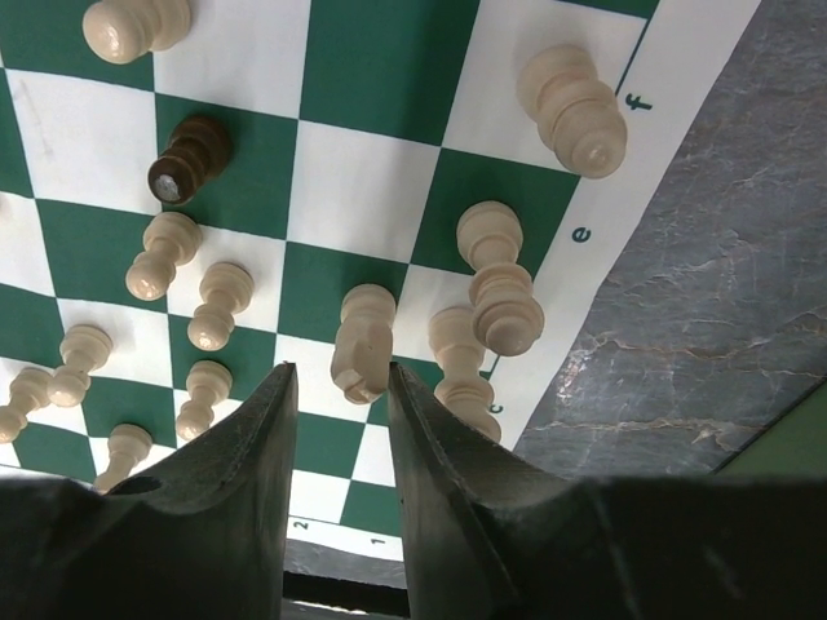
Question: After spinning the image a half circle, would the dark pawn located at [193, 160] lie left or right of centre?
Answer: right

Question: After spinning the image half a turn, is the dark pawn on the left-hand side?
Answer: no

